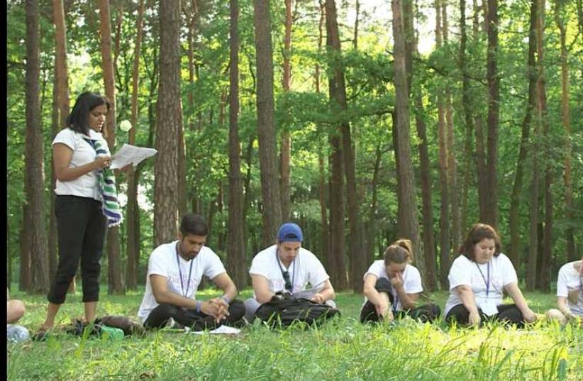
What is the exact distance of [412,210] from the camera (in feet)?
54.9

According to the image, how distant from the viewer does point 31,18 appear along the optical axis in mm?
17969

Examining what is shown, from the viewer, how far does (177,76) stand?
1217 cm

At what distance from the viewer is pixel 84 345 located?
16.2 feet

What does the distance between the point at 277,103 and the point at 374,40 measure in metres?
9.57

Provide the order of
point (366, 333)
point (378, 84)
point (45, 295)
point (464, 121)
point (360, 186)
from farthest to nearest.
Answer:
point (360, 186) > point (464, 121) > point (378, 84) > point (45, 295) > point (366, 333)

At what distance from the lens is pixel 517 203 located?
78.7 feet

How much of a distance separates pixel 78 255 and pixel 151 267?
1.00 m

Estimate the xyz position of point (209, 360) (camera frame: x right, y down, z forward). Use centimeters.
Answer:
(-41, 86, 429)

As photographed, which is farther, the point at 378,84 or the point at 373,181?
the point at 373,181

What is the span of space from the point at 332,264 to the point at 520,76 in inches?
330

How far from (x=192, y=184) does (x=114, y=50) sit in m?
5.38

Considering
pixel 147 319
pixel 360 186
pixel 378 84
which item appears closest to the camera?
pixel 147 319

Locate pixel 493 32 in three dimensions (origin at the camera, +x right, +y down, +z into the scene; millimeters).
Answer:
(4831, -3787, 20297)

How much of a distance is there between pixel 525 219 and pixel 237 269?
18025mm

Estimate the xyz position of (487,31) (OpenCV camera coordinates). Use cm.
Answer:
(491, -398, 2122)

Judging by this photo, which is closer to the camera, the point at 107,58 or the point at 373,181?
the point at 107,58

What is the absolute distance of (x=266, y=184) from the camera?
1518 centimetres

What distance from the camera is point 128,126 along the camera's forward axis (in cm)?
635

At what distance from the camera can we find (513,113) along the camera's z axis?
28.7 meters

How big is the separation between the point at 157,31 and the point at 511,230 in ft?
39.5

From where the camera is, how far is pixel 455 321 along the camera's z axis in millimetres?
7895

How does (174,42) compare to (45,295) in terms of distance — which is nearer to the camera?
(174,42)
